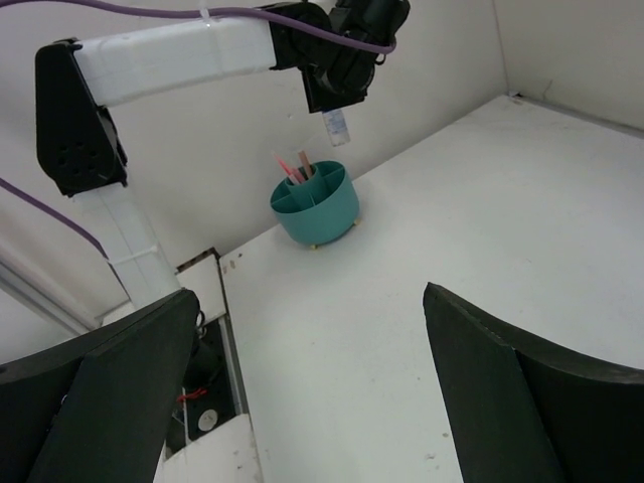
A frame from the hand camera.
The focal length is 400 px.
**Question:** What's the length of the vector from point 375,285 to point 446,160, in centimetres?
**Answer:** About 30.8 centimetres

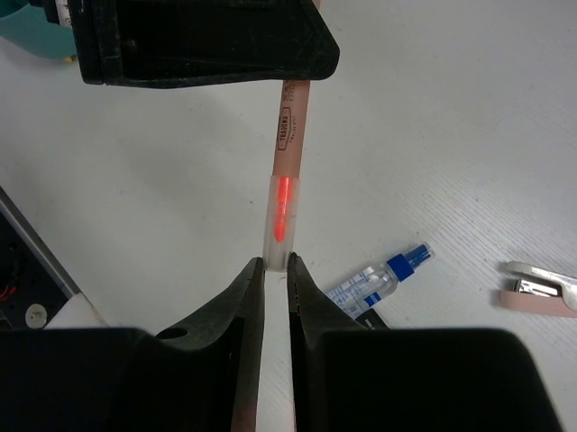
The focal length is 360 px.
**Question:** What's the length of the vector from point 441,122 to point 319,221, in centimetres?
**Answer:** About 15.7 centimetres

